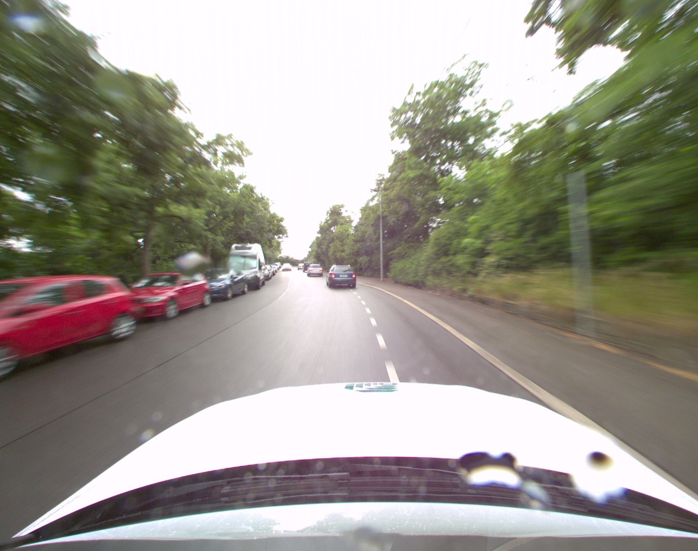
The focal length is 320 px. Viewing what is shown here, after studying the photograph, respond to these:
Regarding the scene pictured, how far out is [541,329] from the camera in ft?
21.6

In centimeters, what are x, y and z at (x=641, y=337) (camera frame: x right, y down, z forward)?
(442, 92, 468)

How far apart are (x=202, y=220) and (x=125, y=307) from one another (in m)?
10.7

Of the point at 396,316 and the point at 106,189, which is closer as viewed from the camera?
the point at 396,316

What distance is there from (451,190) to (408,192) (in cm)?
541

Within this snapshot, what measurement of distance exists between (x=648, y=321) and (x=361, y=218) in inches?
1226

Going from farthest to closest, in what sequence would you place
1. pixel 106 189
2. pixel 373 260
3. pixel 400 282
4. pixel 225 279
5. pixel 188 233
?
pixel 373 260 → pixel 400 282 → pixel 188 233 → pixel 225 279 → pixel 106 189

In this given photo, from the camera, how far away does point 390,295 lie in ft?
48.9

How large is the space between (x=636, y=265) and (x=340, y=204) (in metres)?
48.2

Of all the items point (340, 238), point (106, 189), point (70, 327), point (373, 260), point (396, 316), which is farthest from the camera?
point (340, 238)

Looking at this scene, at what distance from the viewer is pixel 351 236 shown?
1761 inches

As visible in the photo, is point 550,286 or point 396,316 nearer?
point 550,286

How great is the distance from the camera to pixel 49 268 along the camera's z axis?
47.4ft

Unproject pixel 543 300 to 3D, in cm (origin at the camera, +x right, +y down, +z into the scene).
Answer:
(437, 54, 703)

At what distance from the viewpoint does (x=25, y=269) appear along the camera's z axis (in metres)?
13.1

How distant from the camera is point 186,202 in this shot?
14195mm

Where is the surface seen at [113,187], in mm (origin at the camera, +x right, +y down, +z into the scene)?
(-8425, -3172, 12058)

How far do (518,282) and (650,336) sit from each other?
3.22 meters

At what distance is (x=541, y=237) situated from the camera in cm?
939

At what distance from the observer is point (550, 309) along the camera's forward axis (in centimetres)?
680

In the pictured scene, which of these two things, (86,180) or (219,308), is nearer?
(86,180)

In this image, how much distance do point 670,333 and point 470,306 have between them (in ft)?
19.3

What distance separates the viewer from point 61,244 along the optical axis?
47.3 ft
